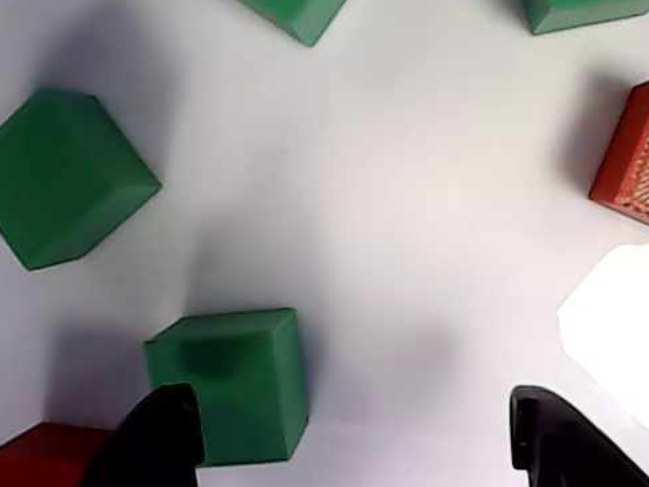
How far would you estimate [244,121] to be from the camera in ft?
0.419

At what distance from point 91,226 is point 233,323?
2.9cm

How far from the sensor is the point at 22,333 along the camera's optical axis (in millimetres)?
135

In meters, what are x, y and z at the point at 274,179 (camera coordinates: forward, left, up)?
(0.128, 0.009, 0.011)

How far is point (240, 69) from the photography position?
0.418 ft

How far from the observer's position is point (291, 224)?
5.03 inches

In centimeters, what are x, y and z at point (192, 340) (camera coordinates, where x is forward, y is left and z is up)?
(11.2, 2.1, -1.5)

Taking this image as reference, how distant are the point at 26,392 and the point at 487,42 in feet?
0.370

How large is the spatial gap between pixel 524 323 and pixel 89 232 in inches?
3.01

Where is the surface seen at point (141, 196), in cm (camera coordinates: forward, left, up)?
(12.3, 3.2, 0.8)

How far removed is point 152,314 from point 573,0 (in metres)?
0.090

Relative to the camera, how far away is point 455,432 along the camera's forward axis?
0.416 ft

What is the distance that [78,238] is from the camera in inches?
4.57

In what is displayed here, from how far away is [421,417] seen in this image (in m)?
0.127

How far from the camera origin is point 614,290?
122mm

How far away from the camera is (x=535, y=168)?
0.122 m

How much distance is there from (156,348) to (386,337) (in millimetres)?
41
